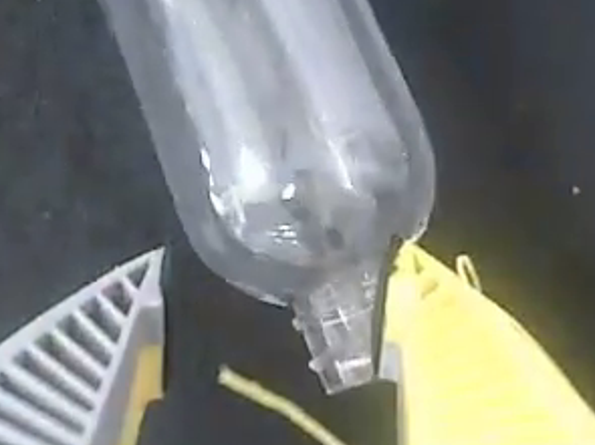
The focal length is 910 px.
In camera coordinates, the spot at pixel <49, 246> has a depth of 21.6 cm.
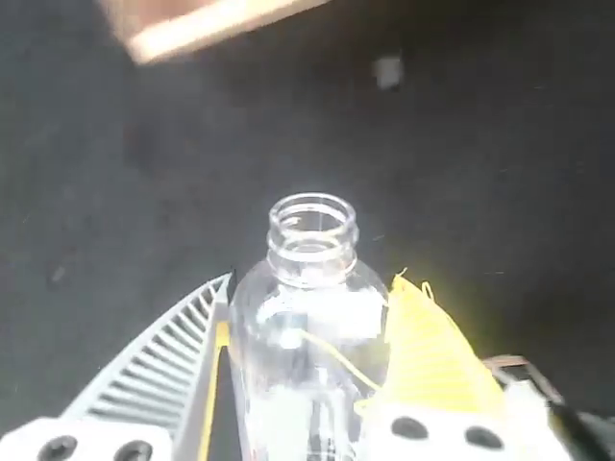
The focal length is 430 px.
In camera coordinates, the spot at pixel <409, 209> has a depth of 20.9 cm.
